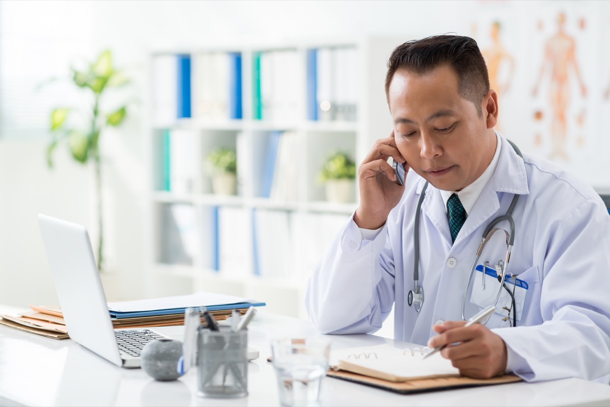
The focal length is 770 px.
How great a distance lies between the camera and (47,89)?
488cm

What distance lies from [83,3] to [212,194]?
1692 millimetres

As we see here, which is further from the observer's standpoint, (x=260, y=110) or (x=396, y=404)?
(x=260, y=110)

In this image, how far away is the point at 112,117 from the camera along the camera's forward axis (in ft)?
15.4

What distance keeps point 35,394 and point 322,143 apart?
2733 mm

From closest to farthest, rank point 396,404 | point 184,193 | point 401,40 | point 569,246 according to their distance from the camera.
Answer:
point 396,404
point 569,246
point 401,40
point 184,193

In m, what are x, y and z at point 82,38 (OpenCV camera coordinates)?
(-1.44, -1.07, 5.00)

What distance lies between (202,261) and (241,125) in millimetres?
784

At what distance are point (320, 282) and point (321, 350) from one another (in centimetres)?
69

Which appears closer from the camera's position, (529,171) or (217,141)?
(529,171)

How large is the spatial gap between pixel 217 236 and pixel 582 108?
1976mm

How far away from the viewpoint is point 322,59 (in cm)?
365

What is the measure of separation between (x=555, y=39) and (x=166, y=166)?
220 cm

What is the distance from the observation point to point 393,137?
1841 millimetres

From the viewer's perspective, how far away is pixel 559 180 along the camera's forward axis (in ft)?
5.55

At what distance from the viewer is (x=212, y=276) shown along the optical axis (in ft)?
13.7

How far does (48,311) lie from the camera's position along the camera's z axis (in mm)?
1858

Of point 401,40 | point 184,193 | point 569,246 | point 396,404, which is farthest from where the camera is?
point 184,193

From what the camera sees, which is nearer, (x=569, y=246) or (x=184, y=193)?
(x=569, y=246)

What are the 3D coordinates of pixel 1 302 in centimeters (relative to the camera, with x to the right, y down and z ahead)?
(-178, 58, 453)

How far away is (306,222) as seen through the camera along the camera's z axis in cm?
381

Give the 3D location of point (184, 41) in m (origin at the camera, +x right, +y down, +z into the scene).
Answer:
(-0.73, -0.98, 4.66)

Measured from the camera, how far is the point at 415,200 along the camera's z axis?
1953 mm
